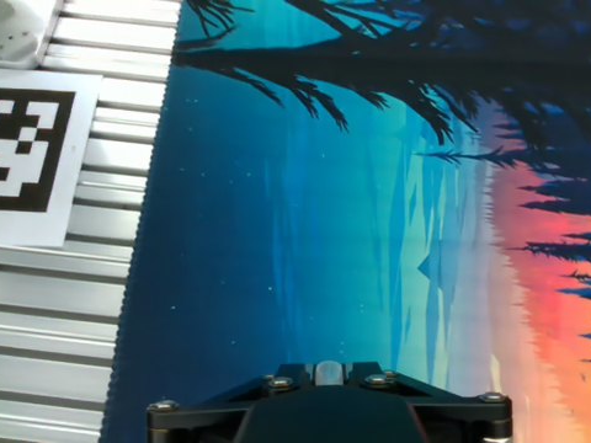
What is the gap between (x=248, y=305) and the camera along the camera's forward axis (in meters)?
0.56

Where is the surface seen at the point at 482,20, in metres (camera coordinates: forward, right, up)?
(0.694, 0.235, 0.254)

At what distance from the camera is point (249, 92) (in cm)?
66.0

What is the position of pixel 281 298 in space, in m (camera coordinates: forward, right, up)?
(0.562, -0.014, -0.078)

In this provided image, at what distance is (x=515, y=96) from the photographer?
64.8 cm

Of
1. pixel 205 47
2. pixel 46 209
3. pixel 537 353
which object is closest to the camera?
pixel 537 353

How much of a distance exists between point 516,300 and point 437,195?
138mm

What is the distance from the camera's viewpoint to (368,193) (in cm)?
60.4

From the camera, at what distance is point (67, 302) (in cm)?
57.1

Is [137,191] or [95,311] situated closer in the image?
[95,311]

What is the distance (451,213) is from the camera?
0.59 m

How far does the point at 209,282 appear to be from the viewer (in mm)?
572

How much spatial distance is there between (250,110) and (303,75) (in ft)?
0.26

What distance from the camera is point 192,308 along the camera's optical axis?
1.844 ft

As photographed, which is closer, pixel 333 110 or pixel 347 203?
pixel 347 203

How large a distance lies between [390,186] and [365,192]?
30 mm

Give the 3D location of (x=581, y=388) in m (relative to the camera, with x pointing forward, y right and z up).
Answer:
(0.517, 0.274, -0.160)

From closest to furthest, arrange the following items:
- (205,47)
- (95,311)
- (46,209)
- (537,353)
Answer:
1. (537,353)
2. (95,311)
3. (46,209)
4. (205,47)

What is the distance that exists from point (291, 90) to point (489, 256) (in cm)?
29.6

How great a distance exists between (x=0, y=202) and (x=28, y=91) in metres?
0.14

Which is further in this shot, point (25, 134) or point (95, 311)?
point (25, 134)

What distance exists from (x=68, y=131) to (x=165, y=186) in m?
0.13

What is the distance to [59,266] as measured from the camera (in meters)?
0.59
